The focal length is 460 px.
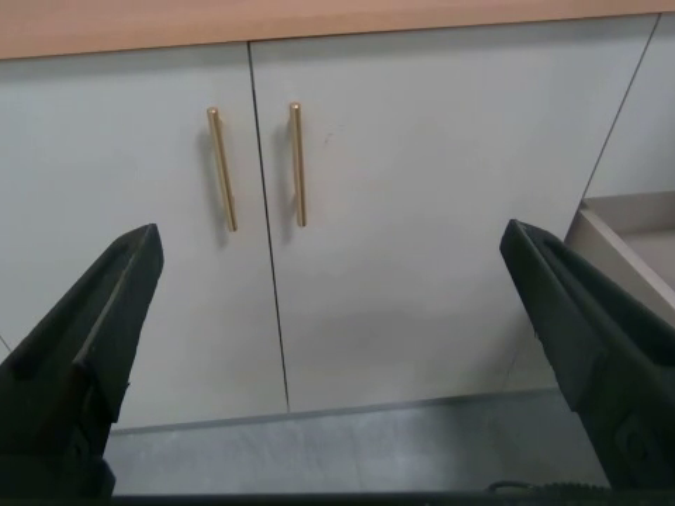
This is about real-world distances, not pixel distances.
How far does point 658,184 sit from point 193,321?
648mm

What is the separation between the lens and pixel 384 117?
0.49 m

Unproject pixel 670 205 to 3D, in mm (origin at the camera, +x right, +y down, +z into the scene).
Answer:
(552, -78, 810)

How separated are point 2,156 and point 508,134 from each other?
0.54m

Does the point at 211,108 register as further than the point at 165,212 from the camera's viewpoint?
No

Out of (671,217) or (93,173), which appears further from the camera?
(671,217)

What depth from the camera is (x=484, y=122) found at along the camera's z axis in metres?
0.52

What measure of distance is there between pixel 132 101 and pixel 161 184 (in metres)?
0.10

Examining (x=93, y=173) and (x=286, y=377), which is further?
(x=286, y=377)

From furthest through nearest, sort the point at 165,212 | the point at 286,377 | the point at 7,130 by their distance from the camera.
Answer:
the point at 286,377 → the point at 165,212 → the point at 7,130

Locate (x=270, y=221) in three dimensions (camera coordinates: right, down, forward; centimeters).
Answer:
(-8.3, -3.8, 55.6)

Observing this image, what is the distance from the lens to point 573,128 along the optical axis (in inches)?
21.51

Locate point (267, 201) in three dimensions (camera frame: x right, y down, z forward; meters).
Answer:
(-0.083, -0.060, 0.536)

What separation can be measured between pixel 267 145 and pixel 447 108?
196mm

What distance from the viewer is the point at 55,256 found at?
528 millimetres

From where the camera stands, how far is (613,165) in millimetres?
592

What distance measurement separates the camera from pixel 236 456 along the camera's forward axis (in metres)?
0.88

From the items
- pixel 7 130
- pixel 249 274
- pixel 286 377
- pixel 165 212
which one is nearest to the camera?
pixel 7 130

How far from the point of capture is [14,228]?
1.622ft

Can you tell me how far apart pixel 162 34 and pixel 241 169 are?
0.16m

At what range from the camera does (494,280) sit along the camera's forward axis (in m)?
0.69

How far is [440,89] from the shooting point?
48.5 centimetres

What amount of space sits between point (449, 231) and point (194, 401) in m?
0.51
